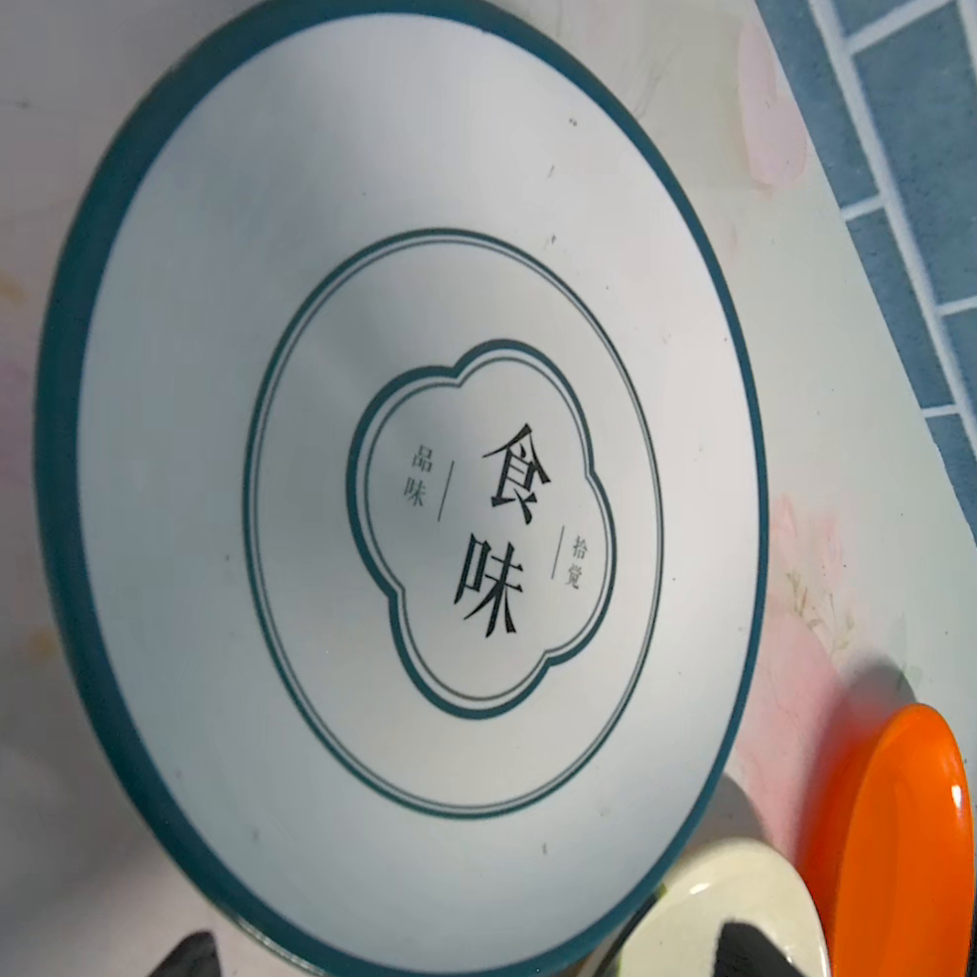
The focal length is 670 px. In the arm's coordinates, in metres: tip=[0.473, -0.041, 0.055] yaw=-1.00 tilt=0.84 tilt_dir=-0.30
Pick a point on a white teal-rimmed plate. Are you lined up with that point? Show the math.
White teal-rimmed plate: at (402, 438)
Spot straight below the gripper: (347, 887)
Gap right in the picture: about 0.018 m
Gap up in the picture: about 0.078 m
Picture right, in the arm's axes = (cos(yaw), sin(yaw)) = (cos(-1.00), sin(-1.00)) = (0.540, -0.841)
Picture up, in the arm's axes = (-sin(yaw), cos(yaw)) = (0.841, 0.540)
Move = gap right * picture right + gap up * picture up = 0.018 * (0.540, -0.841) + 0.078 * (0.841, 0.540) = (0.075, 0.027) m
New position = tip + move = (0.473, -0.041) + (0.075, 0.027) = (0.548, -0.014) m
Distance to move = sqrt(0.075^2 + 0.027^2) = 0.080 m
Lined up (within 0.02 m)? 0.080 >= 0.02, so no
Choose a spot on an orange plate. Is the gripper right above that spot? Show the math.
Orange plate: at (885, 865)
Spot straight below the gripper: (347, 887)
Gap right in the picture: about 0.260 m
Gap up in the picture: about -0.061 m (measured parallel to the ground, though from here the point appears above the landing spot)
Picture right, in the arm's axes = (cos(yaw), sin(yaw)) = (cos(-1.00), sin(-1.00)) = (0.540, -0.841)
Picture up, in the arm's axes = (-sin(yaw), cos(yaw)) = (0.841, 0.540)
Move = gap right * picture right + gap up * picture up = 0.260 * (0.540, -0.841) + (-0.061) * (0.841, 0.540) = (0.089, -0.252) m
New position = tip + move = (0.473, -0.041) + (0.089, -0.252) = (0.562, -0.293) m
Distance to move = sqrt(0.089^2 + (-0.252)^2) = 0.267 m
Lined up (within 0.02 m)? 0.267 >= 0.02, so no
